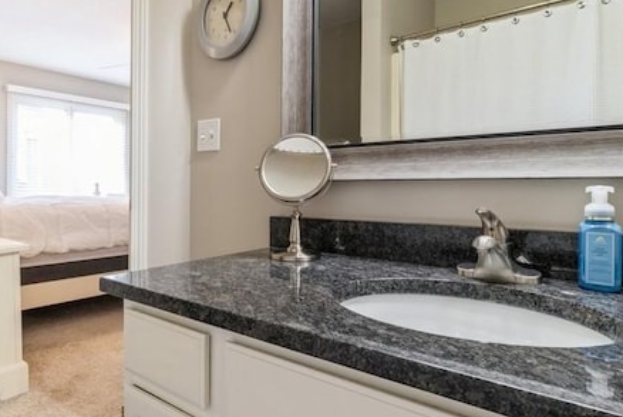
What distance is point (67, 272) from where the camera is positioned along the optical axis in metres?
2.63

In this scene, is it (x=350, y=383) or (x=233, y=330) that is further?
(x=233, y=330)

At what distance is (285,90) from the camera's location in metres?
1.22

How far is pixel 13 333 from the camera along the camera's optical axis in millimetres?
1844

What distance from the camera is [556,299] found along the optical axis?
0.75 meters

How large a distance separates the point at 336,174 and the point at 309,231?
173 mm

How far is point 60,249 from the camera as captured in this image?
260 centimetres

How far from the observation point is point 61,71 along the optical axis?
4796mm

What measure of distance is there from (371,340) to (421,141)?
627mm

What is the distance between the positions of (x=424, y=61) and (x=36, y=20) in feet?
11.4

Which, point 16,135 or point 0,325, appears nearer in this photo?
point 0,325

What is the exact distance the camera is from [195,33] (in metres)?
1.49

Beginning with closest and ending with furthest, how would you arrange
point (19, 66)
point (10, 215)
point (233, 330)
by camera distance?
point (233, 330) < point (10, 215) < point (19, 66)

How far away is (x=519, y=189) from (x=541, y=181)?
0.13 ft

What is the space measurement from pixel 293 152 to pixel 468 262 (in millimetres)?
487

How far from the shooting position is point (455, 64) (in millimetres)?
1014

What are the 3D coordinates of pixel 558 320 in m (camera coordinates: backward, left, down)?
(-0.75, -0.39, 0.18)

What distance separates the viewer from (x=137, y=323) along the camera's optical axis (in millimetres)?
788

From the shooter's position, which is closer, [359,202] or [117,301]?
[359,202]

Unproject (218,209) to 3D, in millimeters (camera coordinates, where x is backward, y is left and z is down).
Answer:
(-1431, 318, 4)

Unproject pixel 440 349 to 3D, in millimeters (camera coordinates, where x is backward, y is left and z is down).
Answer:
(-508, -141, 157)

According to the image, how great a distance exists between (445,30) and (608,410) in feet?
2.82

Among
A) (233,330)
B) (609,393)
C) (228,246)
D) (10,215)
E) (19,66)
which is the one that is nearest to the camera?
(609,393)
